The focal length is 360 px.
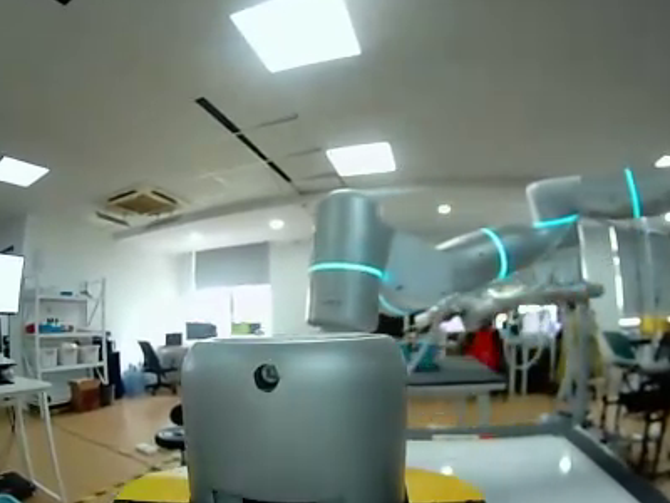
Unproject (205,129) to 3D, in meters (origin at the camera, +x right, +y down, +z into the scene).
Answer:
(-1.038, -1.047, 2.698)

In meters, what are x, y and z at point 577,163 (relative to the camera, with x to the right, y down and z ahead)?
(2.608, -1.080, 3.130)

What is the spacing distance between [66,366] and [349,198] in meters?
4.534

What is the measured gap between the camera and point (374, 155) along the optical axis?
338.5 centimetres

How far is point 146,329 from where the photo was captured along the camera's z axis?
5048 mm

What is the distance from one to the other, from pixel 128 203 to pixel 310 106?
8.886ft

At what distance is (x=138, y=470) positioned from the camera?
1854 millimetres

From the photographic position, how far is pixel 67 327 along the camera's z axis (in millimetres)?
3543

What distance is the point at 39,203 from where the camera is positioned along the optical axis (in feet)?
10.686

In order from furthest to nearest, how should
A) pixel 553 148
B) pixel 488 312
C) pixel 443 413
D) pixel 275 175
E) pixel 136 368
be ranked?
pixel 136 368 > pixel 275 175 > pixel 443 413 > pixel 553 148 > pixel 488 312

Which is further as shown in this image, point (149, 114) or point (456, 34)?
point (149, 114)

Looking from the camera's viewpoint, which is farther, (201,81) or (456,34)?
(201,81)

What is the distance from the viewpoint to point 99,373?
3.928 m

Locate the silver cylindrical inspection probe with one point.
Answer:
(295,490)

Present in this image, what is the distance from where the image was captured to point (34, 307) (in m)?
3.260

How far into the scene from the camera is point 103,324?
4099 millimetres

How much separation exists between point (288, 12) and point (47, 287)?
4.316 metres

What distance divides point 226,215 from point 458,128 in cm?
306.6
